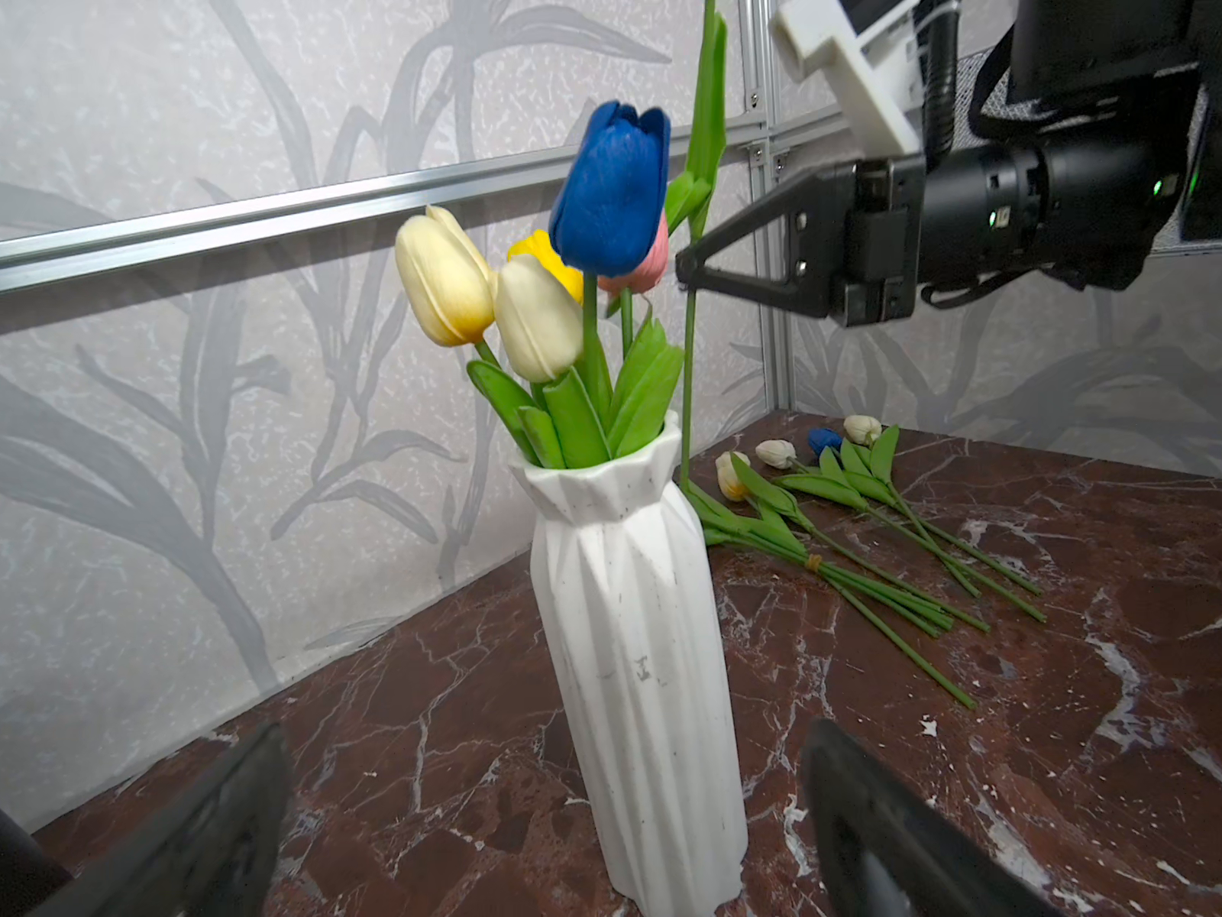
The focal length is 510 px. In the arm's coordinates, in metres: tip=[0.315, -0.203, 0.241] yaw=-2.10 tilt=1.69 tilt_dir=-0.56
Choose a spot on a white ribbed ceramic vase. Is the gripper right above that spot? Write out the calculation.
White ribbed ceramic vase: at (622, 578)
Going straight down, the gripper lands: below the image
Offset right in the image ≈ 0.025 m
Offset up in the image ≈ 0.105 m
Image right, in the arm's axes = (cos(yaw), sin(yaw)) = (cos(-2.10), sin(-2.10)) = (-0.505, -0.863)
Image up, in the arm's axes = (-sin(yaw), cos(yaw)) = (0.863, -0.505)
Move = offset right · image right + offset up · image up = 0.025 · (-0.505, -0.863) + 0.105 · (0.863, -0.505) = (0.078, -0.075) m
Goal = tip + move = (0.315, -0.203) + (0.078, -0.075) = (0.393, -0.278) m
Length of the move = √(0.078² + (-0.075)²) = 0.108 m
Lined up (within 0.02 m)? 0.108 ≥ 0.02, so no
